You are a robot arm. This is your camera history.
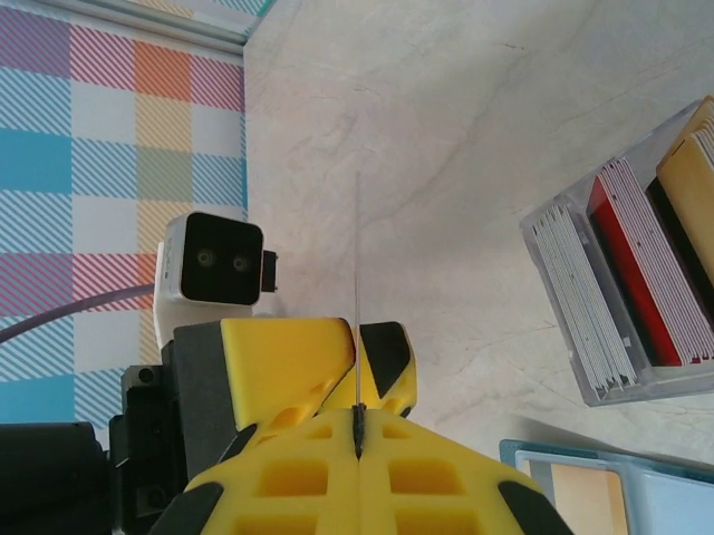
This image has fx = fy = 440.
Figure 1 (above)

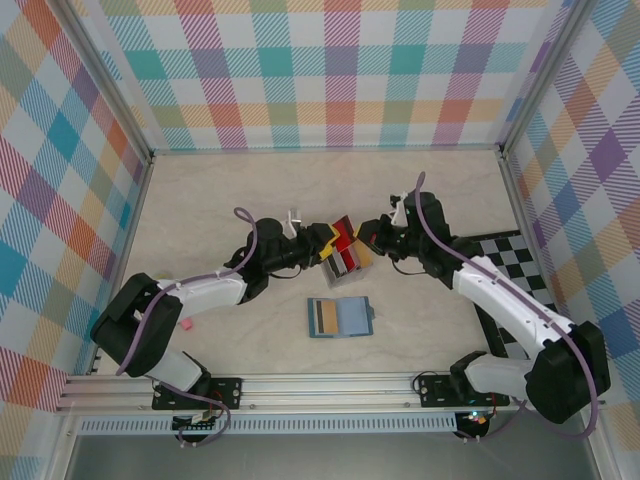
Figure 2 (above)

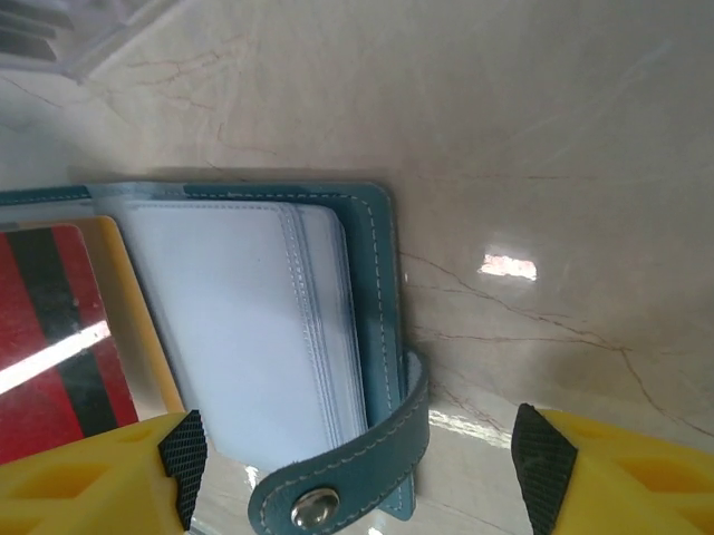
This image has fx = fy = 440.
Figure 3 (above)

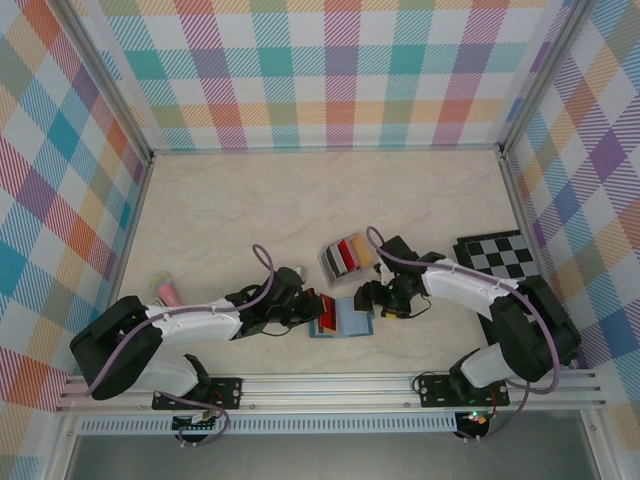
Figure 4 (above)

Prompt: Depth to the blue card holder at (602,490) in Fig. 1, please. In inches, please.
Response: 9.7

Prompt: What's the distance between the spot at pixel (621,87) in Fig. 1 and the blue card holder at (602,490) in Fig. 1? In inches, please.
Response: 9.0

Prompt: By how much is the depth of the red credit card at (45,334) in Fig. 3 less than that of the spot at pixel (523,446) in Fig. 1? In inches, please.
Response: 6.1

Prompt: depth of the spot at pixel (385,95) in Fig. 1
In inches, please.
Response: 16.5

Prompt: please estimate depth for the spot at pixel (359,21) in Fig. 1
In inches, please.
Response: 17.9

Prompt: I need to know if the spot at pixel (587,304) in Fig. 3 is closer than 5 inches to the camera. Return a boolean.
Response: True

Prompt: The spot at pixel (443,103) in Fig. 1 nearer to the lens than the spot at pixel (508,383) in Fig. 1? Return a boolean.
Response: False

